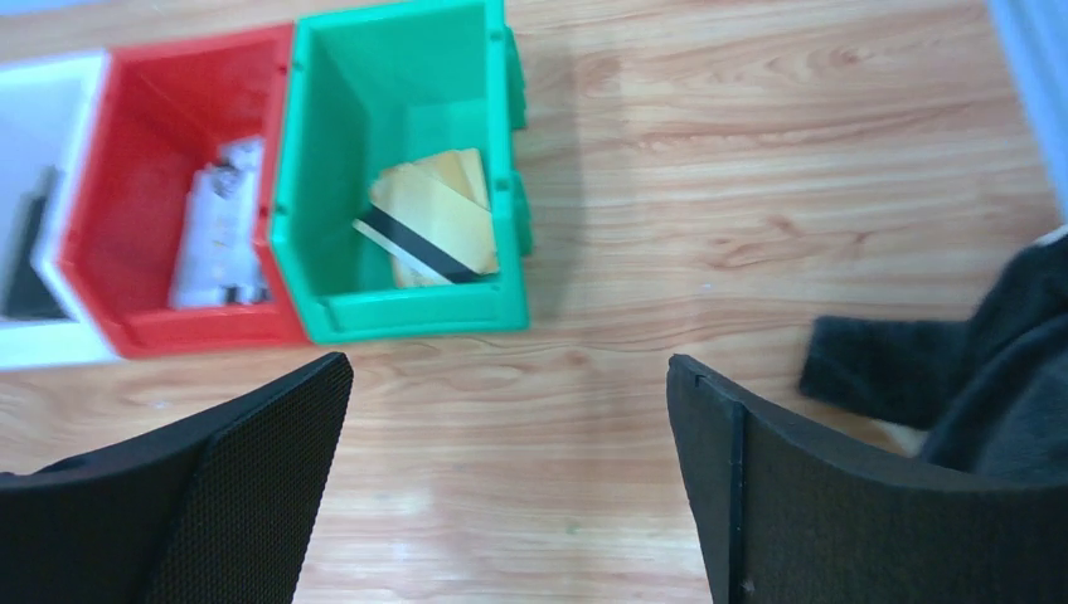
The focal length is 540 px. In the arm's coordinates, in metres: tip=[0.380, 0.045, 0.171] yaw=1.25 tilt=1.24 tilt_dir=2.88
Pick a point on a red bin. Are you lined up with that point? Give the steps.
Red bin: pixel (194, 91)
Where the gripper would land, going straight down: (565, 437)
Gap right in the picture ≈ -0.227 m
Gap up in the picture ≈ 0.211 m
Picture right, in the arm's axes = (cos(yaw), sin(yaw)) = (cos(1.25), sin(1.25)) = (0.315, 0.949)
Picture up, in the arm's axes = (-sin(yaw), cos(yaw)) = (-0.949, 0.315)
Move = gap right · picture right + gap up · picture up = -0.227 · (0.315, 0.949) + 0.211 · (-0.949, 0.315) = (-0.272, -0.149) m
New position = tip + move = (0.380, 0.045) + (-0.272, -0.149) = (0.108, -0.104) m
Length of the move = √((-0.272)² + (-0.149)²) = 0.310 m
Lined up (within 0.02 m)? 0.310 ≥ 0.02, so no
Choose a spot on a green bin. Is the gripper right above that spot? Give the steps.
Green bin: pixel (406, 87)
Where the gripper would land, going straight down: (565, 437)
Gap right in the picture ≈ -0.096 m
Gap up in the picture ≈ 0.218 m
Picture right, in the arm's axes = (cos(yaw), sin(yaw)) = (cos(1.25), sin(1.25)) = (0.315, 0.949)
Picture up, in the arm's axes = (-sin(yaw), cos(yaw)) = (-0.949, 0.315)
Move = gap right · picture right + gap up · picture up = -0.096 · (0.315, 0.949) + 0.218 · (-0.949, 0.315) = (-0.237, -0.022) m
New position = tip + move = (0.380, 0.045) + (-0.237, -0.022) = (0.143, 0.023) m
Length of the move = √((-0.237)² + (-0.022)²) = 0.238 m
Lined up (within 0.02 m)? 0.238 ≥ 0.02, so no
